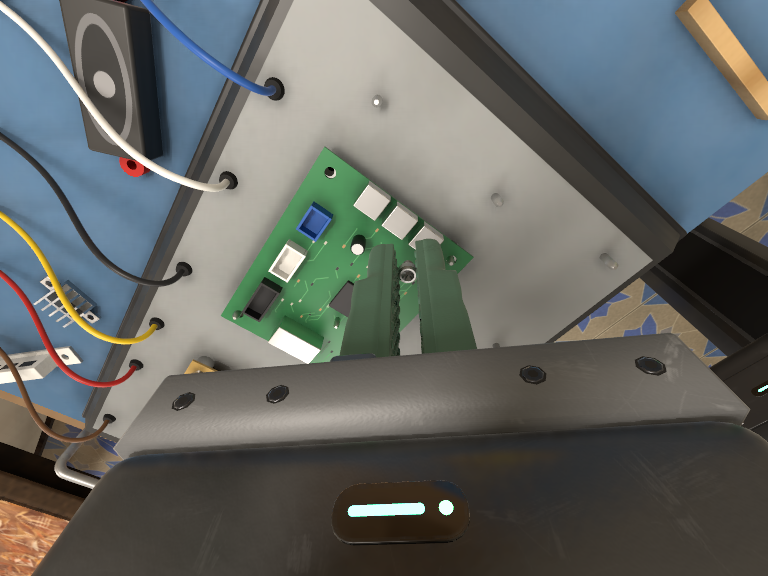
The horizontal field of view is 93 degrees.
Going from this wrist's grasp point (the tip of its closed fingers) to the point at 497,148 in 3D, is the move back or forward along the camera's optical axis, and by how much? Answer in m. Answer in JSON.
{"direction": "forward", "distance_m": 0.023}

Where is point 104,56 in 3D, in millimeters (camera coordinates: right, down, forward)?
(-138, -115, 179)

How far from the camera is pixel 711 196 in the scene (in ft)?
0.736

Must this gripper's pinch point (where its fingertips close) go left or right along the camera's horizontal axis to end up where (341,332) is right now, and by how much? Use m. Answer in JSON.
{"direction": "left", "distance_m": 0.038}

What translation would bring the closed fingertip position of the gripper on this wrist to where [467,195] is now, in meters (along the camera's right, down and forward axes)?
(0.036, -0.039, 0.036)

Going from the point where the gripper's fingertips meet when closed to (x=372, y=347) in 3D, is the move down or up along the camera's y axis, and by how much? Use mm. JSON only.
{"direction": "down", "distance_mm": 29}

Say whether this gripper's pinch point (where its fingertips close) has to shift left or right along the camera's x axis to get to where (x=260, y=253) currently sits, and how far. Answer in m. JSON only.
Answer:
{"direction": "left", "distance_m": 0.082}

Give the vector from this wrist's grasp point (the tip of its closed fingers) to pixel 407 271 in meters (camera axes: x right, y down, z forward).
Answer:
(0.000, 0.005, -0.002)

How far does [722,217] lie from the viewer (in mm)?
1116

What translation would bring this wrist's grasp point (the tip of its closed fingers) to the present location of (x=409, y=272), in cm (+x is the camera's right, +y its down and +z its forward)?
(0.1, 0.5, -0.1)

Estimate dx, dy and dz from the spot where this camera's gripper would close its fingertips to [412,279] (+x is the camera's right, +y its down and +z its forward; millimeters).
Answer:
(2, 8, -2)

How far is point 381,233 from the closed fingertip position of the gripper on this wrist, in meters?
0.043

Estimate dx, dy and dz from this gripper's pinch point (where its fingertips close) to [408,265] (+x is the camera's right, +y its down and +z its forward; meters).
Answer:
(0.000, 0.002, -0.005)

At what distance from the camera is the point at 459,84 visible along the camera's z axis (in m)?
0.172

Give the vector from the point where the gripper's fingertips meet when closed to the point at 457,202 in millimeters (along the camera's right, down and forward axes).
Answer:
(31, -36, 39)

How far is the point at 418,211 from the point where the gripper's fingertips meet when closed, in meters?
0.053

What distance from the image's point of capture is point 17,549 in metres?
0.417
